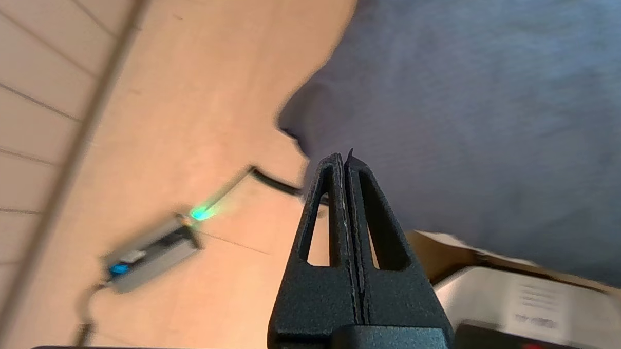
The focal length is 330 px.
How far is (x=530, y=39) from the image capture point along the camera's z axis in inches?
11.31

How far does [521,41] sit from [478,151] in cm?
10.2

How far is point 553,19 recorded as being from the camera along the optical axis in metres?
0.287

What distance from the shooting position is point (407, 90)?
31.1cm

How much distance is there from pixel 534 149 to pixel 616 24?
0.408 ft

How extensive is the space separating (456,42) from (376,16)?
0.256 feet

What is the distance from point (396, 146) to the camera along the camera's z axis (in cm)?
32.2

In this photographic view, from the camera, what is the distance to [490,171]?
1.015 ft

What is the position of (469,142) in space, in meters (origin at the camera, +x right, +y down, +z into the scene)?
(0.146, -0.029, 0.304)

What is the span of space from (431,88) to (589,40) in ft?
0.443

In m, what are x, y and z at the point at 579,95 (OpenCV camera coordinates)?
(0.227, -0.067, 0.277)

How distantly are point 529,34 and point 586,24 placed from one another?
0.047 meters

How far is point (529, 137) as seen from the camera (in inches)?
11.28

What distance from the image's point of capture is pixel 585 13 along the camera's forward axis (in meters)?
0.284

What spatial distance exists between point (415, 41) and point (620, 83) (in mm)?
170

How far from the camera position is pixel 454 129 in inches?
11.97

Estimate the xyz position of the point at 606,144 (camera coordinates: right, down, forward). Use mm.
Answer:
(246, -25, 272)

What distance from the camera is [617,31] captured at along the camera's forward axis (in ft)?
0.914
